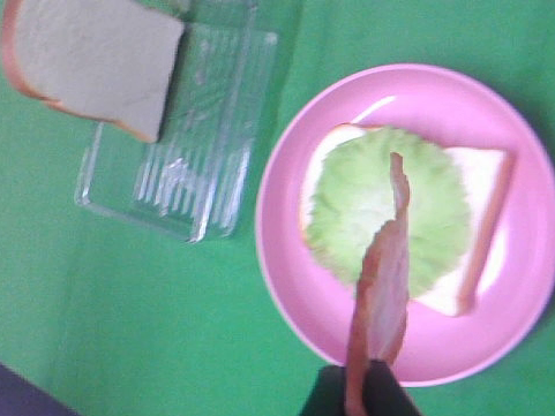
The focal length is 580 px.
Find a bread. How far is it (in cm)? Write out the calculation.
Pixel: (96, 58)
Edges: (0, 38), (170, 78)
Size in the image = sqrt((170 - 0)^2 + (78 - 38)^2) = 175 px
True size: about 12.9 cm
Distance = focal length * true size / size in the image = 580 * 12.9 / 175 = 42.8 cm
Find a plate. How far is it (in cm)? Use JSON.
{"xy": [434, 103], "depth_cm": 38.1}
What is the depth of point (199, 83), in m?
0.485
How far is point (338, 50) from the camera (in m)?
0.429
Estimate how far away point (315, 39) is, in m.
0.439
